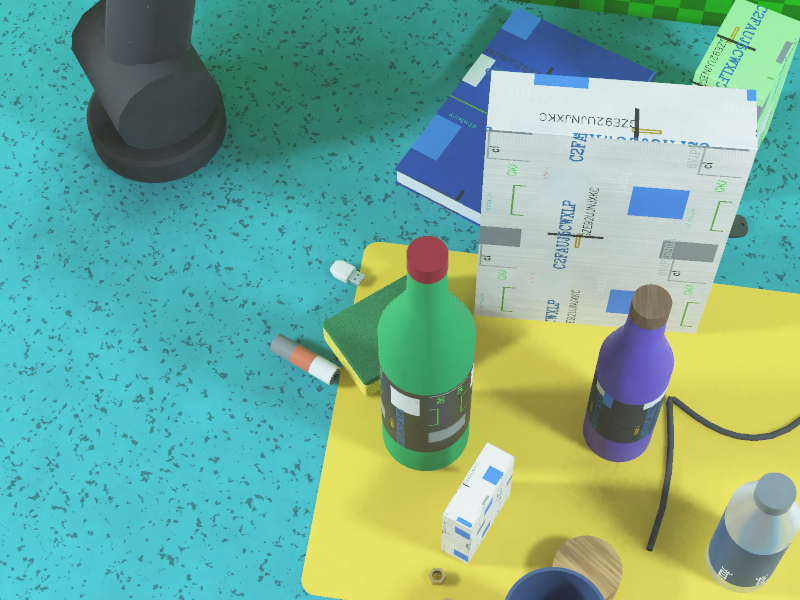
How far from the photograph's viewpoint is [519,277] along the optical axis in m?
1.33

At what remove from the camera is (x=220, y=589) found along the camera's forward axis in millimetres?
1277

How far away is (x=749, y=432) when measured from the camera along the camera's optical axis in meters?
1.34

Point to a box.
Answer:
(608,195)

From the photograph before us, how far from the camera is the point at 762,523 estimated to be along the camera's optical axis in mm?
1165

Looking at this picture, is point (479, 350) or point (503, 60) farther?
point (503, 60)

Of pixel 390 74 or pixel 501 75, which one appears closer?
pixel 501 75

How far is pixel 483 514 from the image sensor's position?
123.6 centimetres

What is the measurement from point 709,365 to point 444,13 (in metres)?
0.47

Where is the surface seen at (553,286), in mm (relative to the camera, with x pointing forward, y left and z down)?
(1341, -134, -12)

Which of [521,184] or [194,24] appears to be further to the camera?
[194,24]

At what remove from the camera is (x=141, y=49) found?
1.35 metres

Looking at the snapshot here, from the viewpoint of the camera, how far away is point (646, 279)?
131.5 cm

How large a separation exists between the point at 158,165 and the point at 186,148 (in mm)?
31

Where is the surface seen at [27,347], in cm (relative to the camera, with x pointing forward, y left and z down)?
(139.1, 33.8, 4.3)

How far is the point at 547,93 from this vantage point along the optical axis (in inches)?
45.81

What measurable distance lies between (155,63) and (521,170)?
0.38 metres

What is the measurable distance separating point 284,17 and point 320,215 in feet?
0.81
